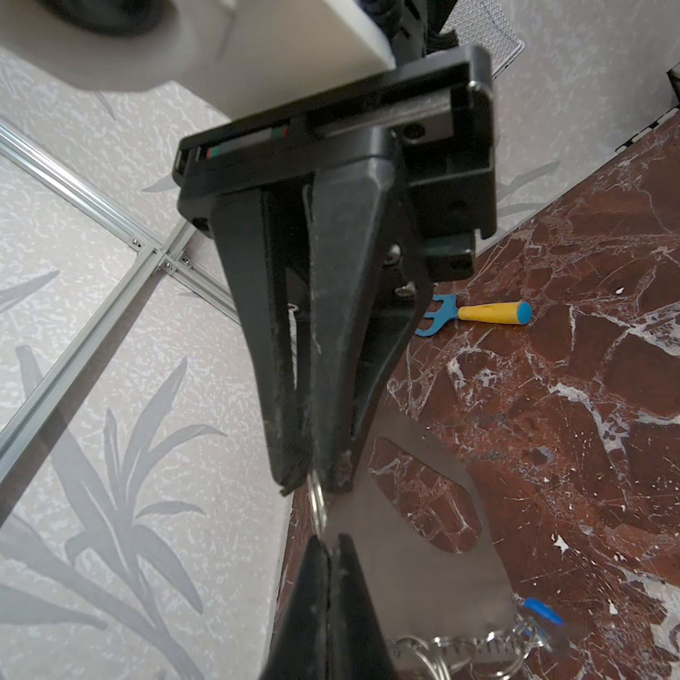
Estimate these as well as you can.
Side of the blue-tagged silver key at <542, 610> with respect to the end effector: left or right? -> Looks like right.
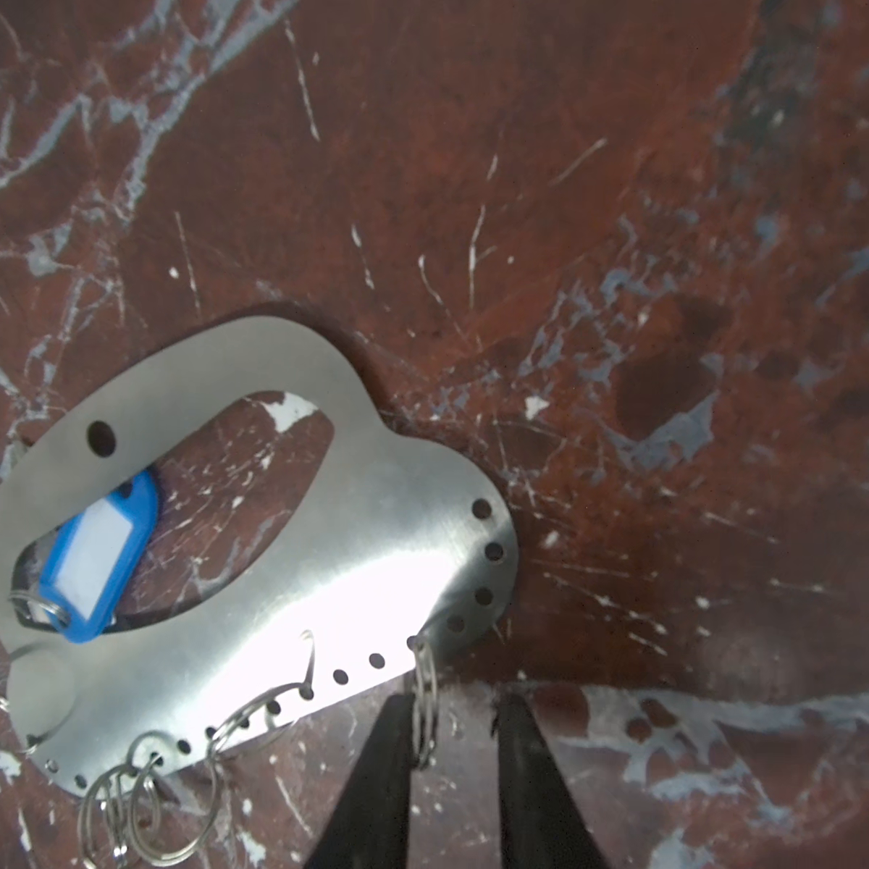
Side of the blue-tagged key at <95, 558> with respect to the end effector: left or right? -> Looks like left.
